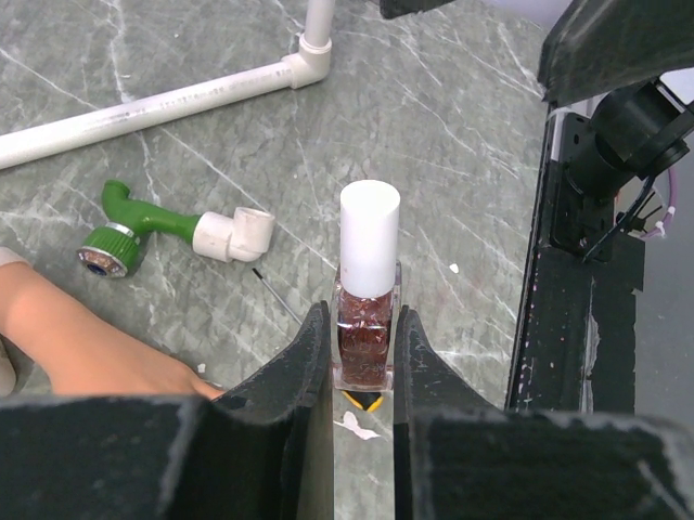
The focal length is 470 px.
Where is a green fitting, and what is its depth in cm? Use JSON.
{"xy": [107, 254], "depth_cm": 35.7}
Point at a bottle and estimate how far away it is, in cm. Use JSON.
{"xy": [365, 287], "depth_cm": 12.8}
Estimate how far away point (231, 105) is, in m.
0.486
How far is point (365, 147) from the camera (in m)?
0.502
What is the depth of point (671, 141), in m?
0.413
